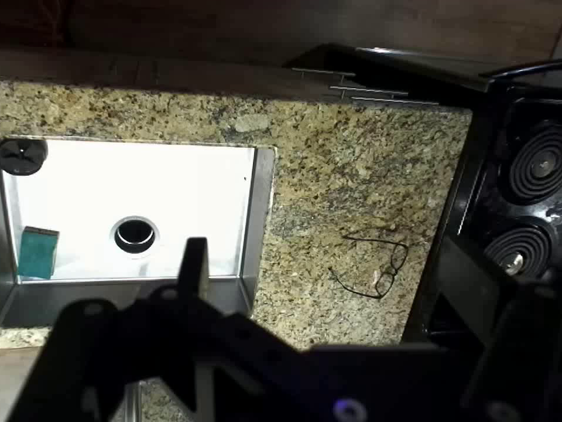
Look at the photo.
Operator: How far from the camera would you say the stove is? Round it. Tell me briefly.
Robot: 0.92 m or so.
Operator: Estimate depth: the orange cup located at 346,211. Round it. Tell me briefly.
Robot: I can't answer that: there isn't an orange cup in the photo.
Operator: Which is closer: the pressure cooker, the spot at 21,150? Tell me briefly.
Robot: I don't see a pressure cooker.
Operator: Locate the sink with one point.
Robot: 133,198
